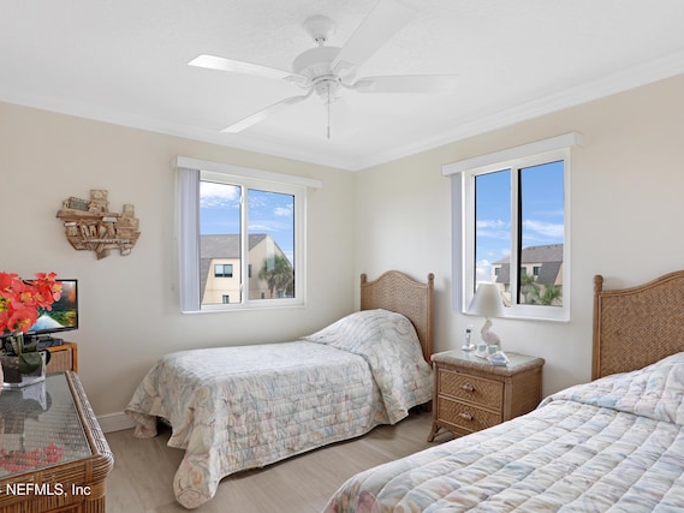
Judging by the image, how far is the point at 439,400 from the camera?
9.90 ft

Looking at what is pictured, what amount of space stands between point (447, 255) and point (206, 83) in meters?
2.28

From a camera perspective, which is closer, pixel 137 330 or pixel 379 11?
pixel 379 11

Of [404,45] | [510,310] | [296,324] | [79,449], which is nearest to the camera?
[79,449]

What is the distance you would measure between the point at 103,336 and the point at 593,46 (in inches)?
145

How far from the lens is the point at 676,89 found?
2.39 m

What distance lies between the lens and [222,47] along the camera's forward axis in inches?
88.6

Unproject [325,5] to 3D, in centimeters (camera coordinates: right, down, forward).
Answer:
(-8, -112, 188)

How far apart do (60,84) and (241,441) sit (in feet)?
8.39

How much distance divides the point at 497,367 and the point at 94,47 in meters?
2.99

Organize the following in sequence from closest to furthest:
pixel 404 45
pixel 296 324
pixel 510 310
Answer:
pixel 404 45 → pixel 510 310 → pixel 296 324

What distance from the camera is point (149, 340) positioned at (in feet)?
11.0

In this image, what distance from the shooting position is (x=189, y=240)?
348cm

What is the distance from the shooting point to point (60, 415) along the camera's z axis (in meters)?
1.33

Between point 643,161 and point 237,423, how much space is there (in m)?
2.90

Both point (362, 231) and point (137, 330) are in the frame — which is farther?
point (362, 231)

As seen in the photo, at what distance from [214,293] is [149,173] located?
3.77 ft

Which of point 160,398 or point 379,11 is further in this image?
point 160,398

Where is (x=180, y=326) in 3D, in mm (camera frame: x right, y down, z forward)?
(-1338, 580, 3509)

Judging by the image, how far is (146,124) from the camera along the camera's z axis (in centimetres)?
335

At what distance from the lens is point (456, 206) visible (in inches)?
138

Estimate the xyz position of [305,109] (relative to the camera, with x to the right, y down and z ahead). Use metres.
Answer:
(-0.27, -1.10, 3.16)

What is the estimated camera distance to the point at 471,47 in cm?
226
